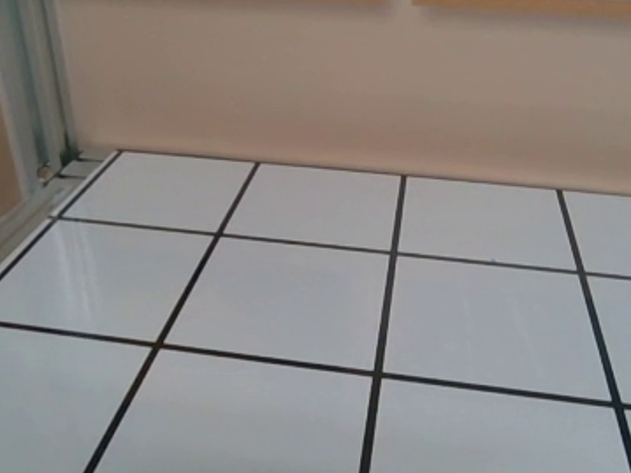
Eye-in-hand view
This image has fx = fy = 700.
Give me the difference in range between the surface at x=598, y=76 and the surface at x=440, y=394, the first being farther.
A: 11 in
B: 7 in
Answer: B
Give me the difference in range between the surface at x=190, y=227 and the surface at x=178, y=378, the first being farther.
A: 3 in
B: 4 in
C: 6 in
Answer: B
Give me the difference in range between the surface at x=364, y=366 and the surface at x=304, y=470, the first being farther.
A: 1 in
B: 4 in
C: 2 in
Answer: C
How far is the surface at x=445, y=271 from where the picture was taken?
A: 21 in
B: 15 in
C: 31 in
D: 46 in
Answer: B
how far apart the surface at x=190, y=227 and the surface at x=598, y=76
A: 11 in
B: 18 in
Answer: A
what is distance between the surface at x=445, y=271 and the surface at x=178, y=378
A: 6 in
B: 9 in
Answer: A
